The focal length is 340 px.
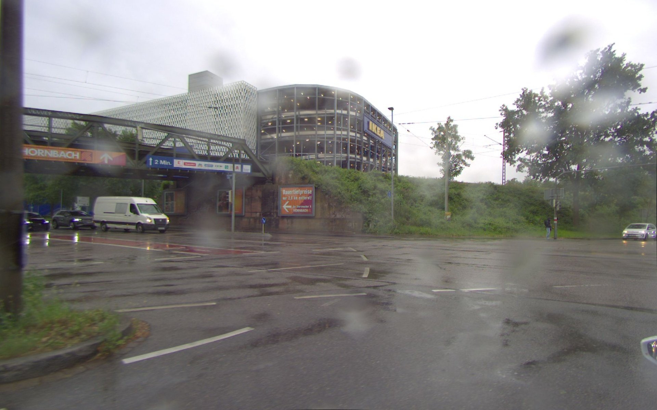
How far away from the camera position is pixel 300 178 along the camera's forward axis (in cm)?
3146

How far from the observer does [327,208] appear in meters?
30.2

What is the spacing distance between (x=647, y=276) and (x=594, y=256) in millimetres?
4717

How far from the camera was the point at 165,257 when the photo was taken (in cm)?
1106

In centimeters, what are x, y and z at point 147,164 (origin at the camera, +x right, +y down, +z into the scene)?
(-1554, -352, 2855)

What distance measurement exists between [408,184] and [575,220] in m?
26.6

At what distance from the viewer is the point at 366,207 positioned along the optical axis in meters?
29.8

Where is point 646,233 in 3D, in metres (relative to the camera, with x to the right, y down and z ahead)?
(27.69, 2.23, 29.59)

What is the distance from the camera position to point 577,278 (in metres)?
7.96

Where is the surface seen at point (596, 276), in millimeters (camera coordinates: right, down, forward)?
(6535, 1636, 8280)

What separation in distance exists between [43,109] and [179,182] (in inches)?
591

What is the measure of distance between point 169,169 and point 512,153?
43.8 metres

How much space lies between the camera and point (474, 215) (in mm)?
31421

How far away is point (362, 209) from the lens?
28715mm

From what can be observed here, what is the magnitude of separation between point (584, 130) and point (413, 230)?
3206 cm

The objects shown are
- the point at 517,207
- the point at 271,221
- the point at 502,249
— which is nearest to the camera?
the point at 502,249

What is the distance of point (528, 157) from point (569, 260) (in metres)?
42.3

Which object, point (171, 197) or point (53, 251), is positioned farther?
point (171, 197)

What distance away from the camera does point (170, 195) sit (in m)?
38.9

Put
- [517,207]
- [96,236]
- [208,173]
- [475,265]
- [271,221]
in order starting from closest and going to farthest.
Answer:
[475,265], [96,236], [271,221], [208,173], [517,207]

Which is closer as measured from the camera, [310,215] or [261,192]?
[310,215]

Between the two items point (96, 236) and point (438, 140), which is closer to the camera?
point (96, 236)

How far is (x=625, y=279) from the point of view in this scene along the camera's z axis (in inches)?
312
